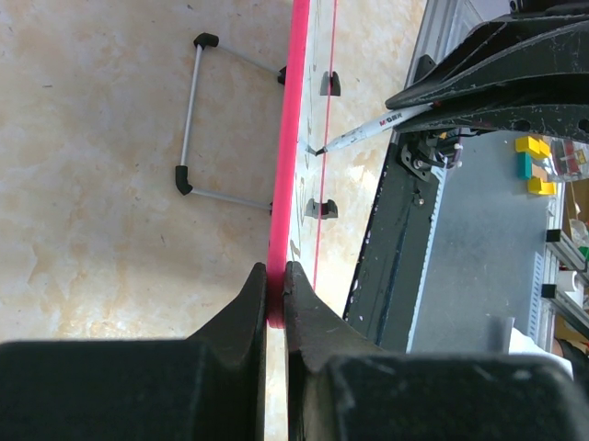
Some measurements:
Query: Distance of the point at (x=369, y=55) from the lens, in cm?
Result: around 54.5 centimetres
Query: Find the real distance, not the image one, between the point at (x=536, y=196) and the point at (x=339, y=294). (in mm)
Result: around 621 millimetres
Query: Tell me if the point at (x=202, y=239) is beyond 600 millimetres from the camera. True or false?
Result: false
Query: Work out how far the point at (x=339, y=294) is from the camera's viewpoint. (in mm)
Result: around 461 millimetres
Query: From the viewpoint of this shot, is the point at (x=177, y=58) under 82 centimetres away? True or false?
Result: true
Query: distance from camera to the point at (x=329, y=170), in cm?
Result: around 47.1 centimetres
